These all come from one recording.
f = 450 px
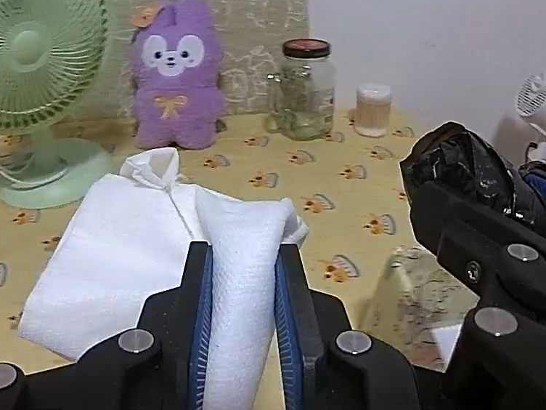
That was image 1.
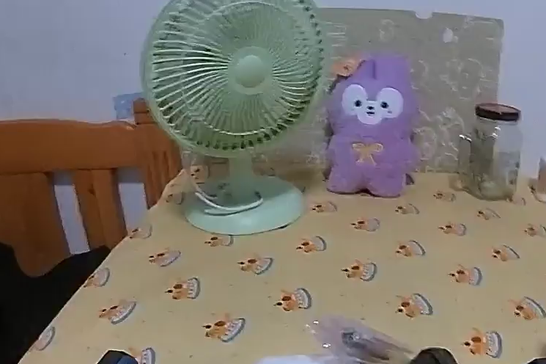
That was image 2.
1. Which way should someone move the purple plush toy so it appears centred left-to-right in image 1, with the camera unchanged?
right
